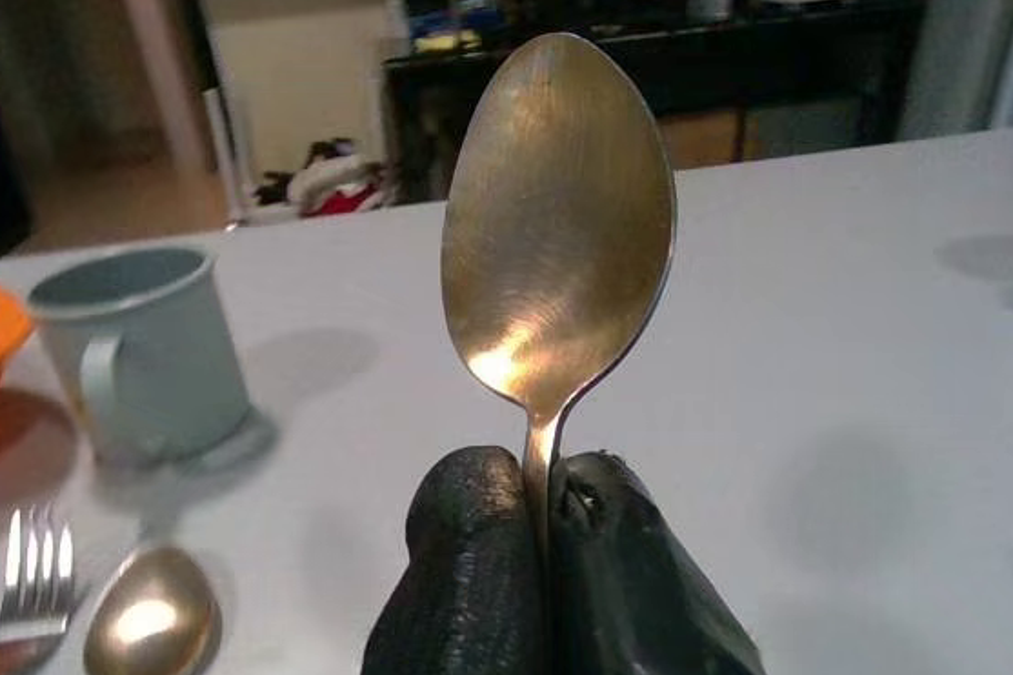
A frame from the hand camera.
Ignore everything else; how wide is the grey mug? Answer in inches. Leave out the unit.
2.8
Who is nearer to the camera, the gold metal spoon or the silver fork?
gold metal spoon
